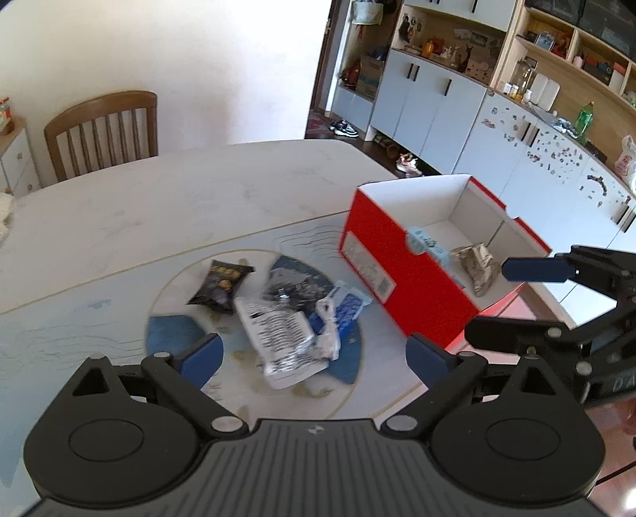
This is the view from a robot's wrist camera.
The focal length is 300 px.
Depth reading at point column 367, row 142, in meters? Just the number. 2.34
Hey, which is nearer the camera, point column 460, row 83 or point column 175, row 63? point column 175, row 63
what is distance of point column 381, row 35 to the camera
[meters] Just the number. 1.81
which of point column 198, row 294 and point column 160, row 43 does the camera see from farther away point column 160, row 43
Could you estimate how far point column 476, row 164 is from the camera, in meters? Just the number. 1.61
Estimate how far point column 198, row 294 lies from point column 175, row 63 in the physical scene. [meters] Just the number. 0.97
